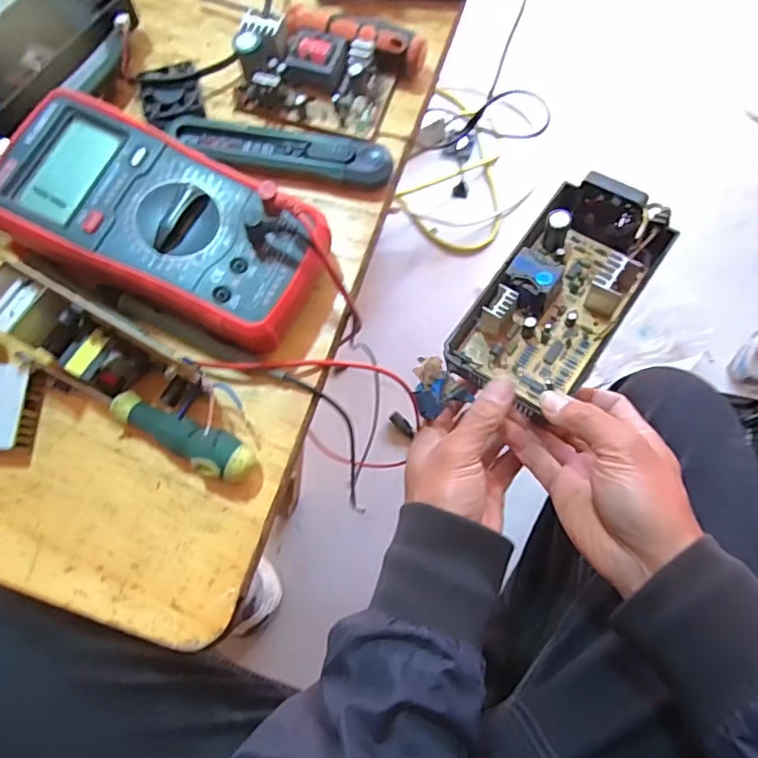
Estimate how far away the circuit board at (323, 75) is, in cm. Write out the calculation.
Opposite edges: (231, 43), (390, 91)
Real size across the view ≈ 10.8 cm
Size in pixels = √((390 − 231)² + (91 − 43)²) = 166 px
Focal length ≈ 560 px
Distance from the camera = focal length × real size ÷ size in pixels = 560 × 10.8 ÷ 166 = 36.4 cm
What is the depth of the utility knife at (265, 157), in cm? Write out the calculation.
Opposite edges: (168, 133), (393, 169)
Real size across the view ≈ 14.5 cm
Size in pixels = √((393 − 168)² + (169 − 133)²) = 228 px
Distance from the camera = focal length × real size ÷ size in pixels = 560 × 14.5 ÷ 228 = 35.6 cm
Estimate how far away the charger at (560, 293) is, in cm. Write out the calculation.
Opposite edges: (623, 184), (477, 387)
Real size across the view ≈ 18.7 cm
Size in pixels = √((623 − 477)² + (387 − 184)²) = 250 px
Distance from the camera = focal length × real size ÷ size in pixels = 560 × 18.7 ÷ 250 = 41.9 cm
